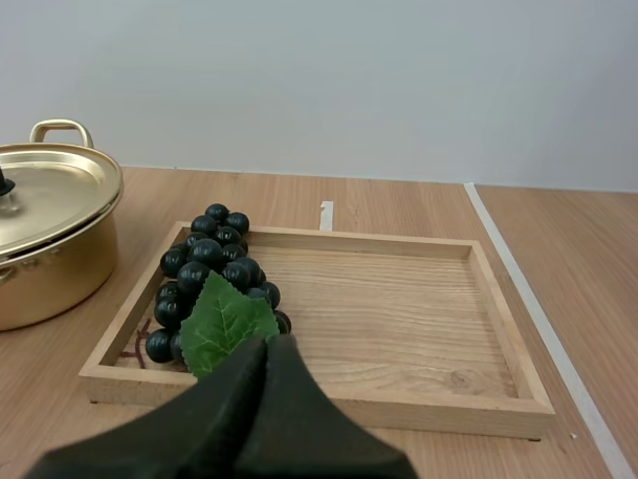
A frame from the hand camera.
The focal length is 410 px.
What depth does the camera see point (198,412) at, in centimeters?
It's roughly 6.9 centimeters from the lens.
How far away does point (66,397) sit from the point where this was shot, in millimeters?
239 millimeters from the camera.
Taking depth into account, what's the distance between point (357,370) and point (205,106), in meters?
~0.334 meters
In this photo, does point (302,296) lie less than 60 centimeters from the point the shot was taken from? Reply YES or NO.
YES
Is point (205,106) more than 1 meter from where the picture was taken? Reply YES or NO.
NO
